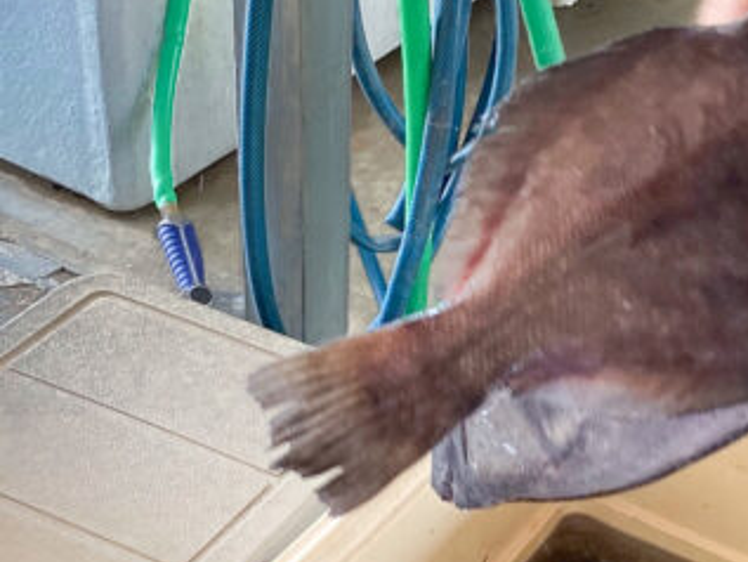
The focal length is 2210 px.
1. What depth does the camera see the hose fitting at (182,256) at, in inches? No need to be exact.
Estimated at 76 in.
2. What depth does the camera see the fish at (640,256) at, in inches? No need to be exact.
Estimated at 44 in.
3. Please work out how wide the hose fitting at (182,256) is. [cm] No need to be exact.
Something like 3 cm.
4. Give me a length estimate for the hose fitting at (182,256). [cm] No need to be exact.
Around 9 cm long.
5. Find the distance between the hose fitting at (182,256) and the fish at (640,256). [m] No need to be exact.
~0.89 m
